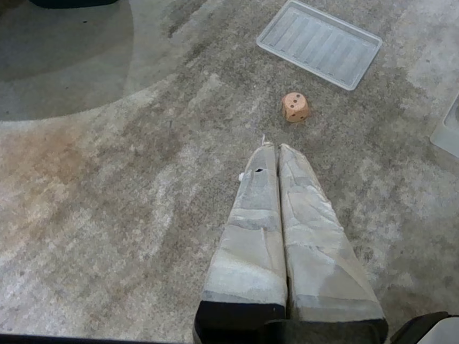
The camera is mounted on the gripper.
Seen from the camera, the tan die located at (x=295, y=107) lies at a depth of 74.2cm.
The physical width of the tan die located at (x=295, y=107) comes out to 5.5cm.
